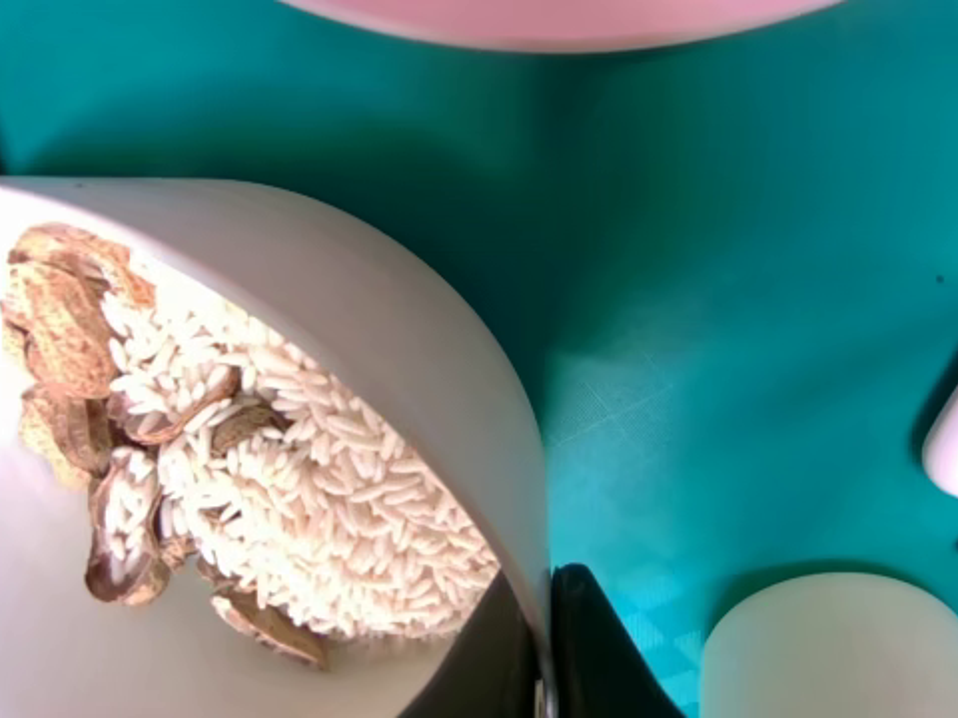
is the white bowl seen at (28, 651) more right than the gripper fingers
no
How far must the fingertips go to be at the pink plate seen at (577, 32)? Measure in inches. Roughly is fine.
3 in
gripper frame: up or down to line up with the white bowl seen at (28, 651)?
down
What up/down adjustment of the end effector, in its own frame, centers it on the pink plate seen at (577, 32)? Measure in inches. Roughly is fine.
up: 3 in
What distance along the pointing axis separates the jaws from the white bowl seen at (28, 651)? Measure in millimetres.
12 mm
